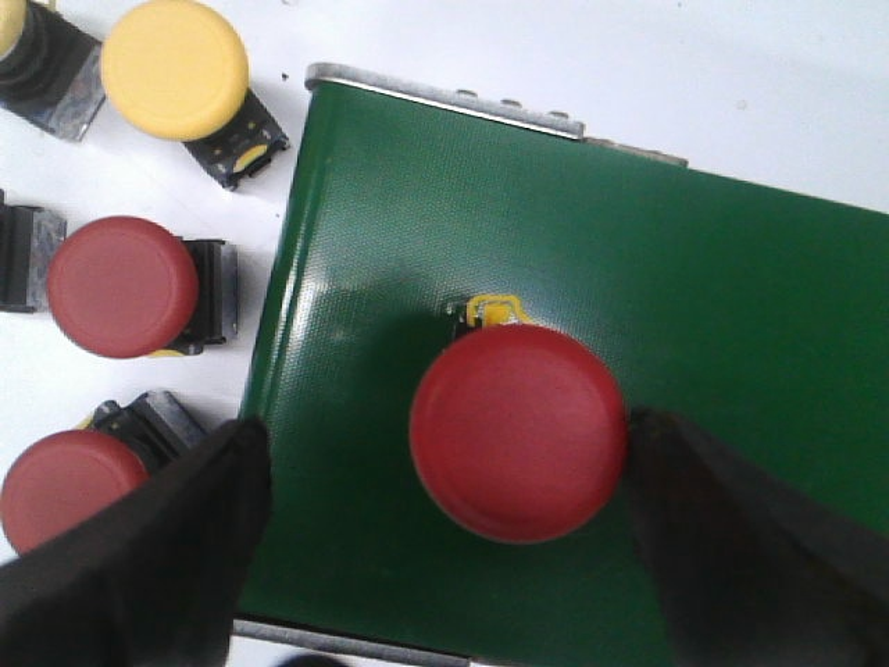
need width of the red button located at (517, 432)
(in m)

0.04m.

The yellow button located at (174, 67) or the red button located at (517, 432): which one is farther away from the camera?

The yellow button.

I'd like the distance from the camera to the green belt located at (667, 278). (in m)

0.20m.

